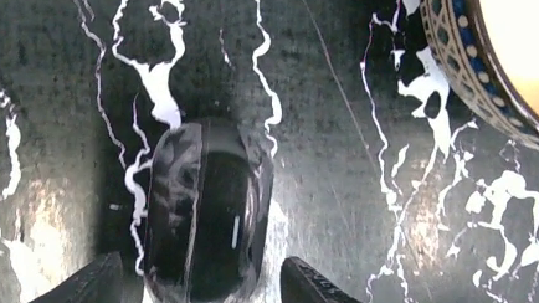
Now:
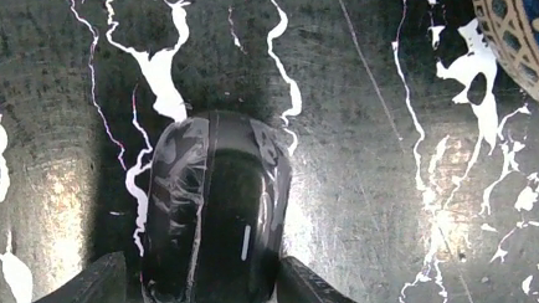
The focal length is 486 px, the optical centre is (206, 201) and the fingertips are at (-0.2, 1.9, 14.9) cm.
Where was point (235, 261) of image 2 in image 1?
[226, 249]
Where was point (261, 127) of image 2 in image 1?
[247, 131]
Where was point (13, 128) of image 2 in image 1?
[25, 128]
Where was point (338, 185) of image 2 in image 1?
[312, 186]
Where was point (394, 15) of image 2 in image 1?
[361, 40]
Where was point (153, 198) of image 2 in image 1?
[154, 193]
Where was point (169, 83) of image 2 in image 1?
[166, 92]
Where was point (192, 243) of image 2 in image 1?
[188, 232]
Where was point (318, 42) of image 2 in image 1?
[296, 61]
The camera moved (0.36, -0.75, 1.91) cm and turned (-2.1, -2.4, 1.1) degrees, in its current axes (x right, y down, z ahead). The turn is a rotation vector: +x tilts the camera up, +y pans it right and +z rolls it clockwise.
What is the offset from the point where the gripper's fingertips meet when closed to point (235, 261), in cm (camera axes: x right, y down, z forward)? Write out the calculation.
Match in image 1: (226, 249)
Lens distortion: small
With the camera's turn undone = (226, 249) rotated by (2.1, 2.4, -1.1) degrees = (247, 231)
Parallax in y = 231 - 261 = -30 px
Pixels from centre = 231 - 201 = 30 px
Depth = (focal length * move down - pixels from centre * move ahead) / parallax = (486 * (-0.75) - 30 * 1.91) / (-30) = (-364.5 - 57.3) / (-30) = -421.8 / (-30) = 14.1 cm
Right of the camera = (x - centre x) * depth / focal length = (235 - 206) * 14.1 / 486 = 0.8 cm
Down from the camera = (y - centre y) * depth / focal length = (261 - 201) * 14.1 / 486 = 1.7 cm
From the fingertips = (right, down, depth) - fingertips = (0.8, 1.7, 14.1) - (-0.2, 1.9, 14.9) = (1.0, -0.2, -0.8) cm
Would closing now pinch that exact spot? yes
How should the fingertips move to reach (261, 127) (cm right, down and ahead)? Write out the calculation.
Match in image 1: (247, 131)
Lens distortion: small, but the parallax is too slight for a reliable depth
Depth by eye ~ 13.2 cm
Right of the camera = (x - centre x) * depth / focal length = (261 - 206) * 13.2 / 486 = 1.5 cm
Down from the camera = (y - centre y) * depth / focal length = (127 - 201) * 13.2 / 486 = -2.0 cm
From the fingertips = (right, down, depth) - fingertips = (1.5, -2.0, 13.2) - (-0.2, 1.9, 14.9) = (1.7, -3.9, -1.7) cm
Would closing now pinch that exact spot? no
